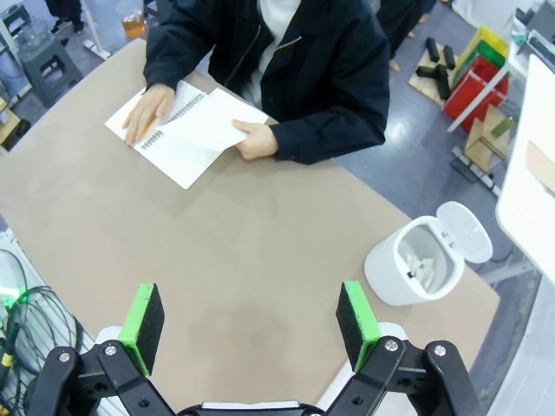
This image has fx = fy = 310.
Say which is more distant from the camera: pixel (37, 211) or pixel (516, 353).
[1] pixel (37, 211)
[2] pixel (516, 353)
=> [2]
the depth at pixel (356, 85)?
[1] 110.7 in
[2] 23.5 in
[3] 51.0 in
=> [2]
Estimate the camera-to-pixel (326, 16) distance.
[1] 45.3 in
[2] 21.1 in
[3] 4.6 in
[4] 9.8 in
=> [2]
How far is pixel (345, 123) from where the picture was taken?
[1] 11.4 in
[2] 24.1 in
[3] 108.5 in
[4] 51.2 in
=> [2]
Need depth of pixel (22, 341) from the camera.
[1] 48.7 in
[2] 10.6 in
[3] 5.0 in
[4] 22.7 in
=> [4]
